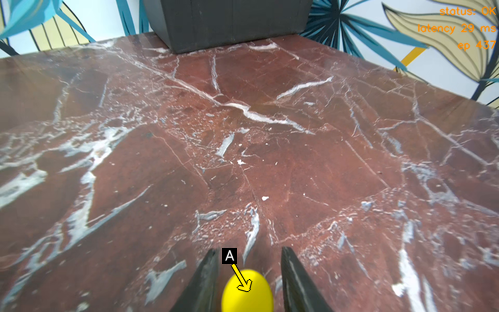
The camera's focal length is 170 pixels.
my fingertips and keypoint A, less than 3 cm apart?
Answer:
Yes
